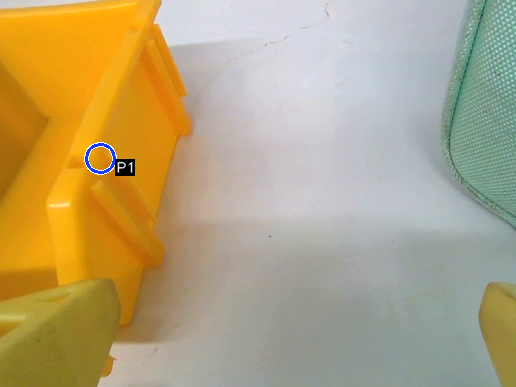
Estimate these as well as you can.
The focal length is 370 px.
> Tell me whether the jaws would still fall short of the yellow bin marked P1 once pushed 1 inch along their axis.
Yep.
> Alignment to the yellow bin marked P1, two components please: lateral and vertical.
2.9 inches left, 0.6 inches up.
